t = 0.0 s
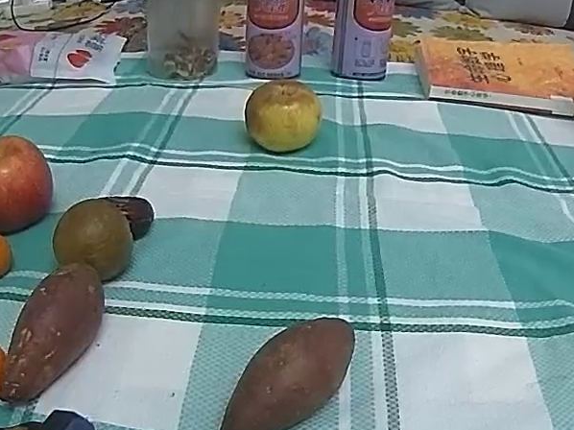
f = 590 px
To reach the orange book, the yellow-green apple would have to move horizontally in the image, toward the right.
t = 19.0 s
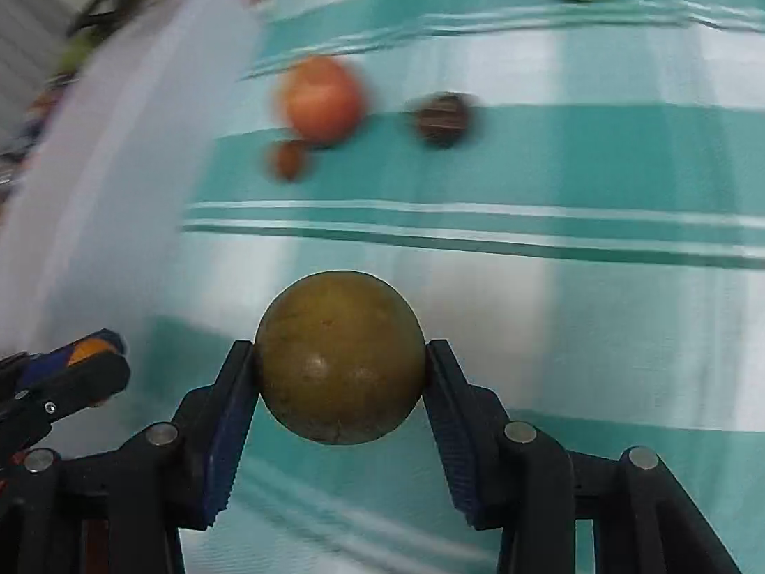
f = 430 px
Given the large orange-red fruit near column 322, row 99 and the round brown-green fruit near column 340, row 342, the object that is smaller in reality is the round brown-green fruit.
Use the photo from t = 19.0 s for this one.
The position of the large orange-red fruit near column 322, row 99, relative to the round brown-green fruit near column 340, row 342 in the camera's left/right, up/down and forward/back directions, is 1.1 centimeters left, 11.5 centimeters up and 17.1 centimeters forward.
